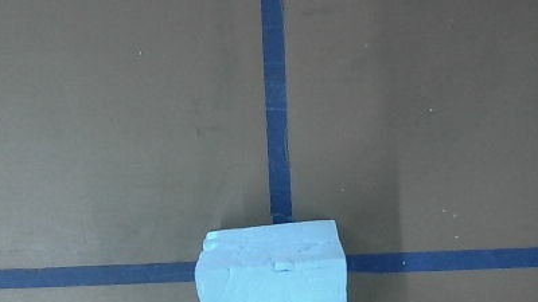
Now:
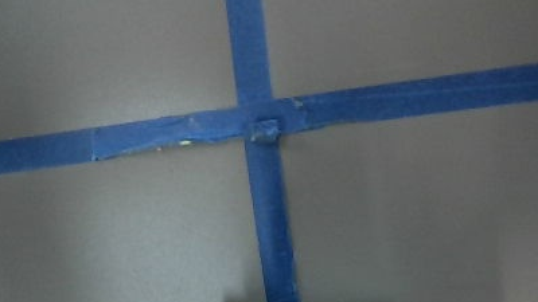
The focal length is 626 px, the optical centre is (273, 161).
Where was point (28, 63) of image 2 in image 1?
out of view
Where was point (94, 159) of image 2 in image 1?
out of view
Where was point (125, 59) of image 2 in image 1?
out of view
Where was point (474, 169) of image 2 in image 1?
out of view
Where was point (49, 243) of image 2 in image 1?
out of view
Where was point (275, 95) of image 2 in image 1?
out of view
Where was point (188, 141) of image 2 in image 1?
out of view
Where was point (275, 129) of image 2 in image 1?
out of view
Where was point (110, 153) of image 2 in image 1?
out of view
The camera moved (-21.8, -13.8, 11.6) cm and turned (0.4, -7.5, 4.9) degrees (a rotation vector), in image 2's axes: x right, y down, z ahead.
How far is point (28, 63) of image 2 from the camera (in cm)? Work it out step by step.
In image 1: out of view, so can't triangulate
Depth ≈ 18.2 cm
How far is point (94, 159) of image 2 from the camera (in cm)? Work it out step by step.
In image 1: out of view, so can't triangulate
Depth ≈ 18.5 cm
